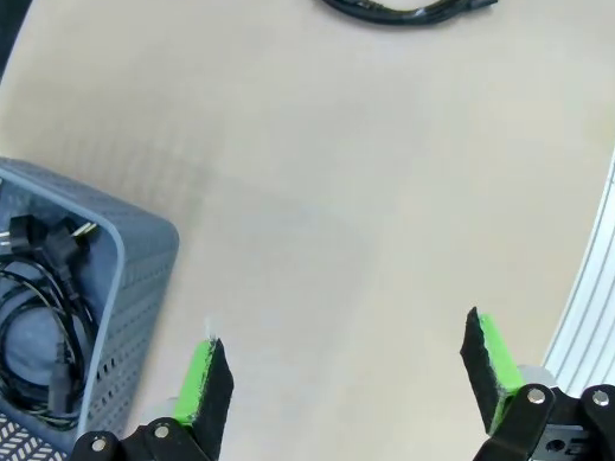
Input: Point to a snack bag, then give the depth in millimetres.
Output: No snack bag in view, so I can't say.
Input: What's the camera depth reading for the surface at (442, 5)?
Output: The camera is 315 mm from the surface at (442, 5).
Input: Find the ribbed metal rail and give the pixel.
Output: (610, 245)
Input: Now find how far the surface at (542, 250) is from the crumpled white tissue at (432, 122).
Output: I don't see the crumpled white tissue anywhere in the frame.
